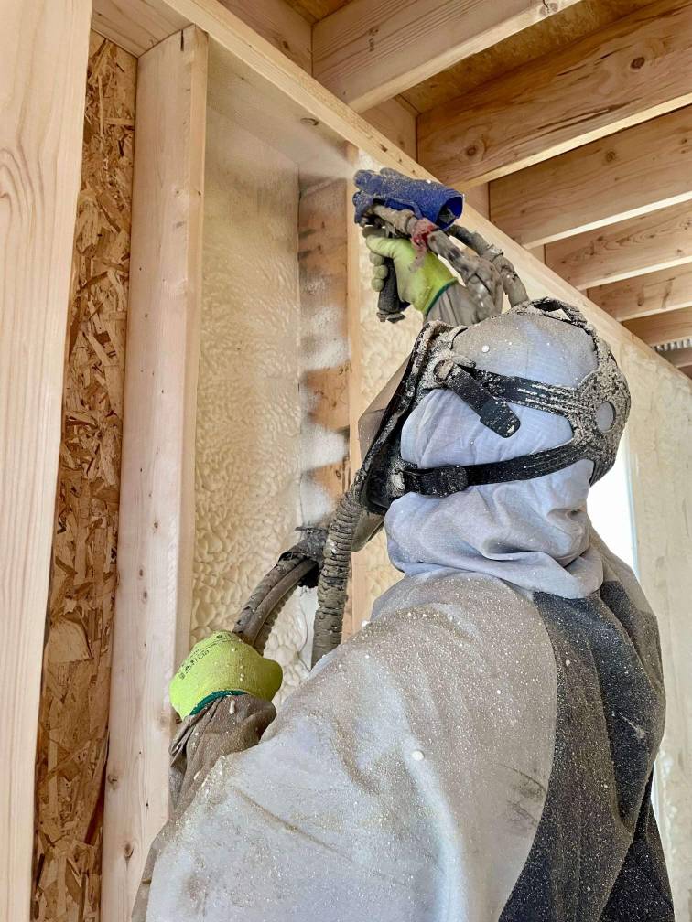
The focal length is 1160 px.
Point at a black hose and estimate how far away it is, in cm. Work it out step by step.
Pixel: (336, 573)
Endpoints: (314, 664), (354, 483)
Size in pixels = sqrt((354 - 314)^2 + (664 - 483)^2) = 185 px
Physical size ≈ 20.0 cm
Distance = focal length * physical size / size in pixels = 1160 * 20.0 / 185 = 125.4 cm
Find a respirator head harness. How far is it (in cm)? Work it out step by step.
Pixel: (494, 412)
Endpoints: (363, 445), (625, 380)
Size in pixels = sqrt((625 - 363)^2 + (445 - 380)^2) = 270 px
Physical size ≈ 24.6 cm
Distance = focal length * physical size / size in pixels = 1160 * 24.6 / 270 = 105.7 cm
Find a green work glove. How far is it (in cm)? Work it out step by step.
Pixel: (222, 673)
Endpoints: (170, 684), (277, 663)
Size in pixels = sqrt((277 - 170)^2 + (684 - 663)^2) = 109 px
Physical size ≈ 10.6 cm
Distance = focal length * physical size / size in pixels = 1160 * 10.6 / 109 = 112.8 cm
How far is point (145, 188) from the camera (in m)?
1.510
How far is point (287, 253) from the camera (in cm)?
179.2
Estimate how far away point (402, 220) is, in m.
1.352
